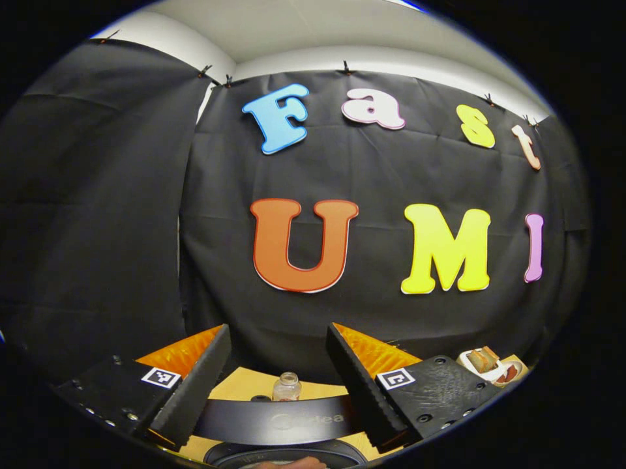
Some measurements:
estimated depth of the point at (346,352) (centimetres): 10.4
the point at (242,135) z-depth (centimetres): 67.1
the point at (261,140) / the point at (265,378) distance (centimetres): 92.8
